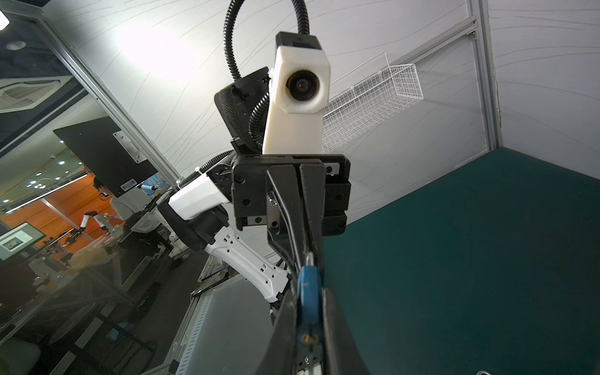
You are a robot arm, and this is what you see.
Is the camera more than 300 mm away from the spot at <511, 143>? Yep.
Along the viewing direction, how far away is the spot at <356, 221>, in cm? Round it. Roughly 79 cm.
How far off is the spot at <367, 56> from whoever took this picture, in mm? About 626 mm from the camera.
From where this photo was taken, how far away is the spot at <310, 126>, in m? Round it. It's 0.17 m away.
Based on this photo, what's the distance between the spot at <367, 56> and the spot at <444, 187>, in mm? Somewhere around 470 mm.
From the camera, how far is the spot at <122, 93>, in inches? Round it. 24 in from the camera.
